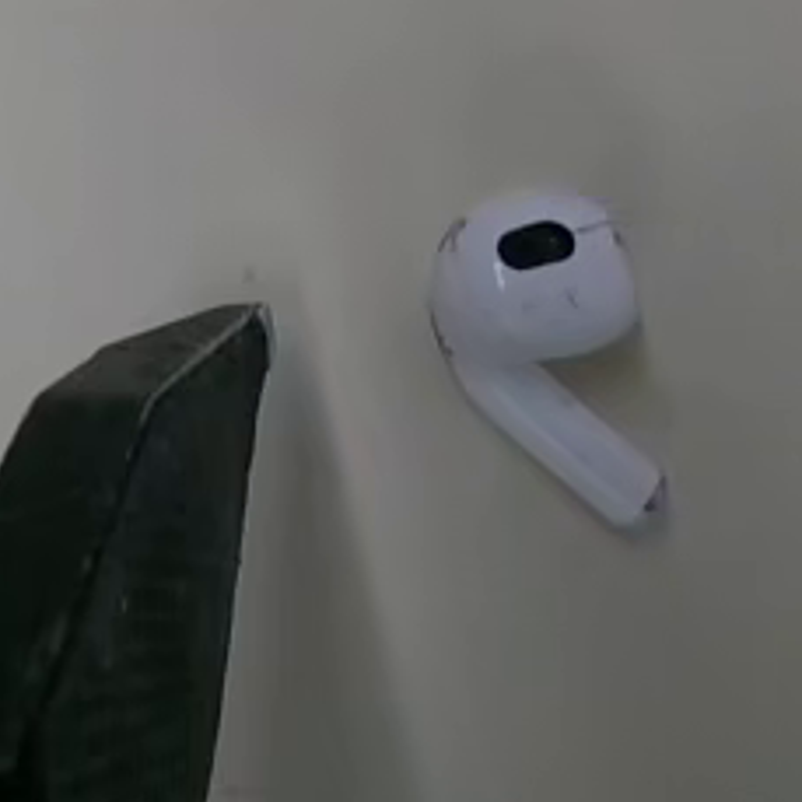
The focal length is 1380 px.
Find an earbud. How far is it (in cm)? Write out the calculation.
Position in the image: (534, 285)
Edges: (517, 193), (558, 474)
Span in the image = √((558 - 517)² + (474 - 193)²) = 284 px
Actual span ≈ 2.3 cm
Distance = focal length · actual span / span in the image = 1380 · 2.3 / 284 = 11.2 cm
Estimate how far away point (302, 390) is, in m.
0.110
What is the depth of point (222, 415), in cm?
9.8
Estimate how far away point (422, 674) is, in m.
0.111
